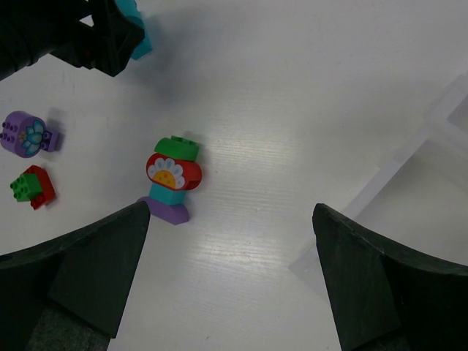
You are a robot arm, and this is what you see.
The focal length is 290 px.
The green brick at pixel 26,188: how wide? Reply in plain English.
For the green brick at pixel 26,188, the width is 3.8 centimeters.
